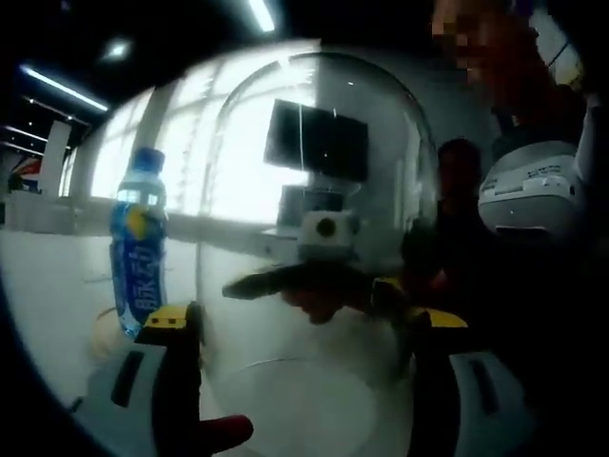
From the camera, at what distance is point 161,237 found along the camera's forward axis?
0.17 m

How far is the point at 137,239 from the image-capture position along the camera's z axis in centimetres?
13.7

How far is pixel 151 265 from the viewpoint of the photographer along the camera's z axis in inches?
6.00

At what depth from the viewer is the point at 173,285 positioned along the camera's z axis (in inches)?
15.22

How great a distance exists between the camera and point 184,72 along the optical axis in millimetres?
1676
